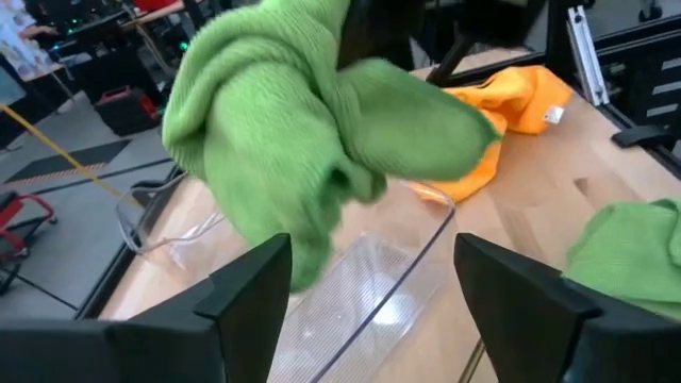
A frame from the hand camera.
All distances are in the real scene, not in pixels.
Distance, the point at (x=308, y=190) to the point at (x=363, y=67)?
about 6.4 centimetres
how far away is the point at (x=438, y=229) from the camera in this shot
about 41.7 centimetres
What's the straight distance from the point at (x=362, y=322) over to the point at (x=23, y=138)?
about 624.9 centimetres
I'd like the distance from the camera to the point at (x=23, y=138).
about 469.0 centimetres
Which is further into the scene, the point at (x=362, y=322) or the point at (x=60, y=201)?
the point at (x=60, y=201)
